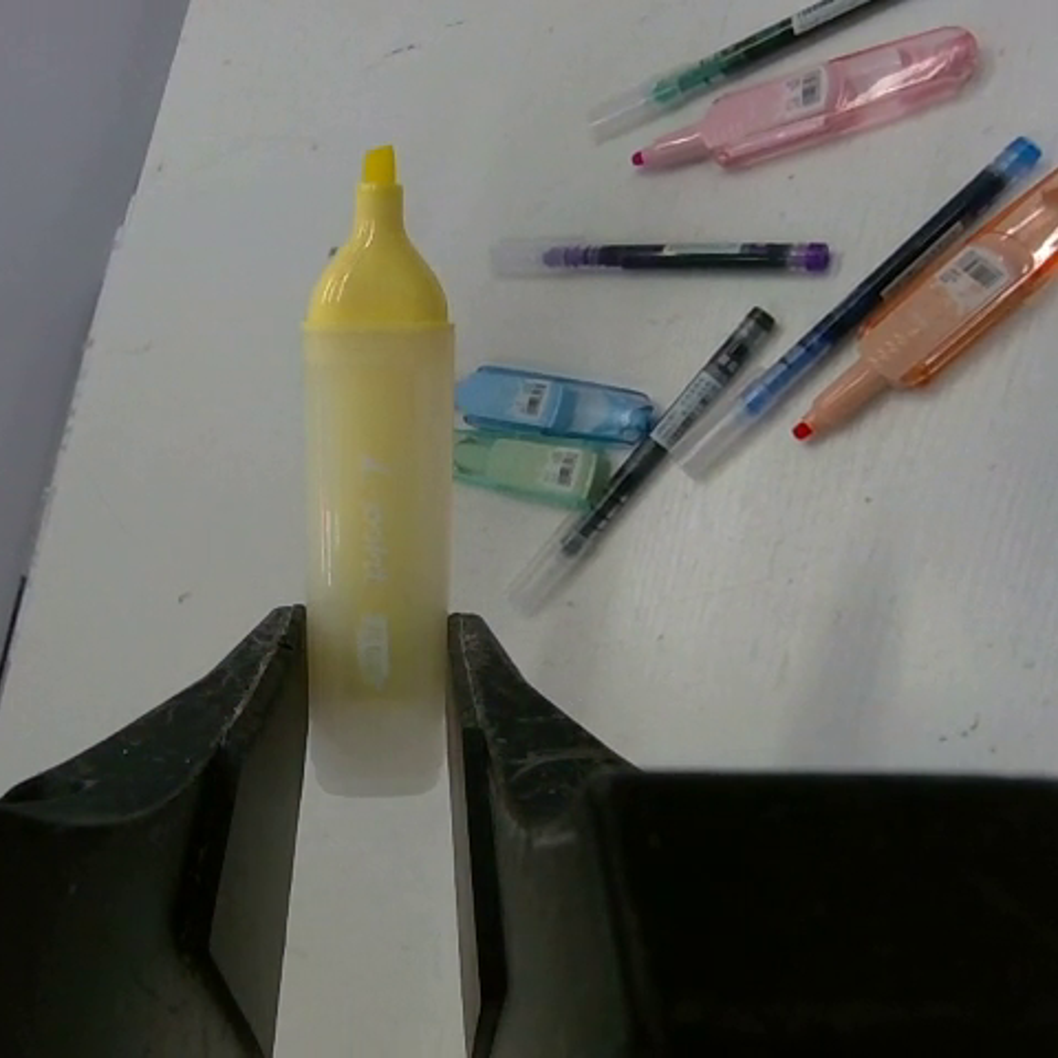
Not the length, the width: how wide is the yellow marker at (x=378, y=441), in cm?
2.3 centimetres
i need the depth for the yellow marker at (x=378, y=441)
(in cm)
13.1 centimetres
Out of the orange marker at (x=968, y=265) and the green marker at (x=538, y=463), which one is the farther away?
the green marker
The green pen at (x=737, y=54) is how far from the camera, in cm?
32.5 centimetres
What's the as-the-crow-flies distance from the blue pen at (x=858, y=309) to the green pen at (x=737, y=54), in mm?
119 millimetres
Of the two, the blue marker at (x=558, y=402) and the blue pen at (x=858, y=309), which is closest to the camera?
the blue pen
